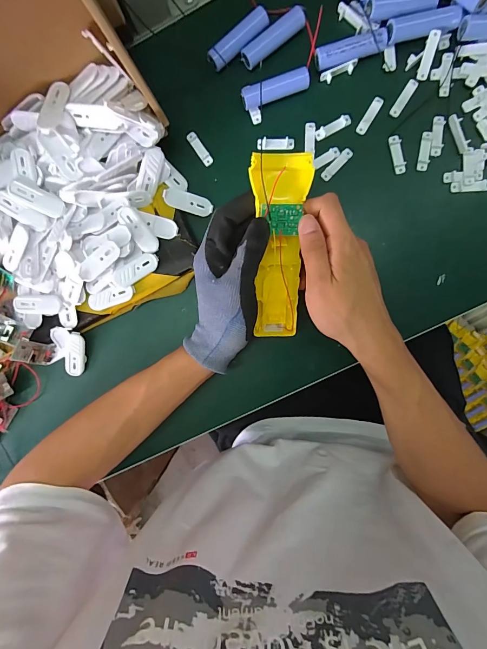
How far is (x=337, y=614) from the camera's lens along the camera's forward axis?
246 mm

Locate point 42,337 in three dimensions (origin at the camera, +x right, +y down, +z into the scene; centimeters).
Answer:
(-21.5, 1.4, 34.5)

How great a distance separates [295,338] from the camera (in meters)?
0.34

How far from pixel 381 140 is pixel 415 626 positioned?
40.6 cm

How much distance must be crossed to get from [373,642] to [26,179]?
0.46 metres

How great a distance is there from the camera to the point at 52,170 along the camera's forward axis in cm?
29.5

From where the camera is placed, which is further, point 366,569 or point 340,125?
point 340,125

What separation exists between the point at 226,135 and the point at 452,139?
219 mm

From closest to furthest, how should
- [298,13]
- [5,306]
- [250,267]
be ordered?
[250,267] → [298,13] → [5,306]

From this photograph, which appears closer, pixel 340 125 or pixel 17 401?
pixel 340 125

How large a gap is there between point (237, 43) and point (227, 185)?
4.87 inches

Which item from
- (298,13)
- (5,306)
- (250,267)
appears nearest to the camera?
(250,267)

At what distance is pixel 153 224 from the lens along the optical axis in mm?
323

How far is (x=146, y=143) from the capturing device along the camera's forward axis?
292 millimetres

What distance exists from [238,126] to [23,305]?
28.7cm

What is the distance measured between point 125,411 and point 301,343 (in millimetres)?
185

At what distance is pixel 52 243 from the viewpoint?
31.6 centimetres

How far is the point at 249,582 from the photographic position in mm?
267

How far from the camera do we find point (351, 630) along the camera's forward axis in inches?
9.13

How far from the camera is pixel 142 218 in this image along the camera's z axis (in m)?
0.32

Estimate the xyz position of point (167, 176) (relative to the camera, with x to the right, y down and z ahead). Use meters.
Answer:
(-0.075, -0.147, 0.320)

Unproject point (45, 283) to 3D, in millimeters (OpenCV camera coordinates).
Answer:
(-197, -41, 322)

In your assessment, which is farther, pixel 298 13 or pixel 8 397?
pixel 8 397
